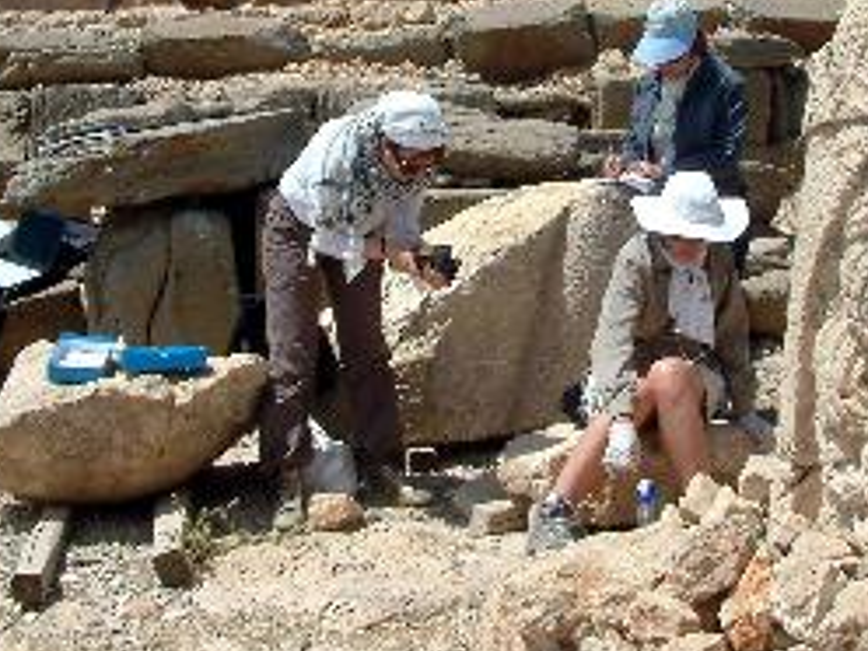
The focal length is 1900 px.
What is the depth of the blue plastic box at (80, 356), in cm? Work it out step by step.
Edge pixels: (47, 361), (117, 361)
Physical size ~ 23.1 cm
Apparent size = 117 - 47 = 70 px
Distance = focal length * physical size / apparent size = 1900 * 23.1 / 70 = 627.0 cm
